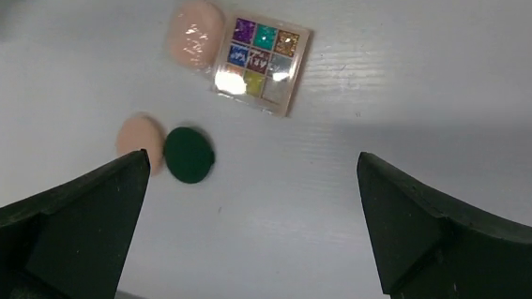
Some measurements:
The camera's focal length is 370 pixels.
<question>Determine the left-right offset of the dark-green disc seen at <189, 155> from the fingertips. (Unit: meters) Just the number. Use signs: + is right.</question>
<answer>-0.063</answer>
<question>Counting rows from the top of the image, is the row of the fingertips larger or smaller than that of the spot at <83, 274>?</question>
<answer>smaller</answer>
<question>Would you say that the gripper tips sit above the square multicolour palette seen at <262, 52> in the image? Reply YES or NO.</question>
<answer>NO</answer>
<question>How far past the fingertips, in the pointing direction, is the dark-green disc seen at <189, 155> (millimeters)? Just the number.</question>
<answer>101</answer>
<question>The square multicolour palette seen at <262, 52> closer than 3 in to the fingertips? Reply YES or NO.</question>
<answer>NO</answer>
